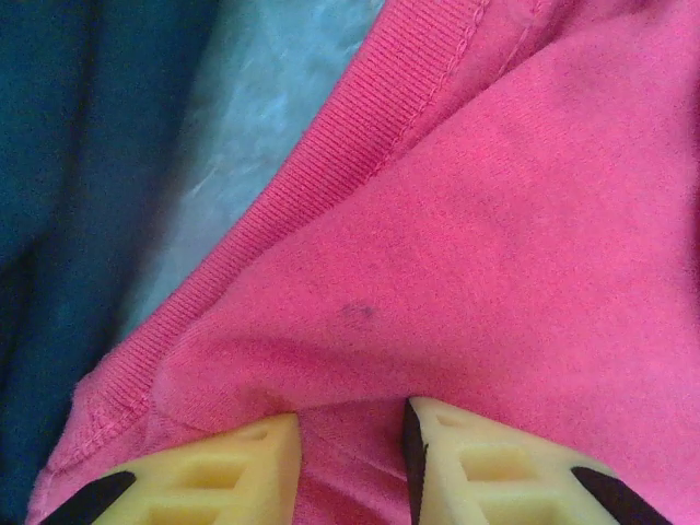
Estimate depth: the navy t-shirt at (66, 164). Report lengths in cm. Roughly is fine. Number only.

7

Range to point (673, 282) in cm? Roughly is fine. Number only.

9

Looking at this photo, what's the depth of point (269, 394) in cm? Roughly is fine. Number only.

8

How far does the navy t-shirt at (66, 164) sit from point (47, 335) in cm? Roughly is fine. Number only.

3

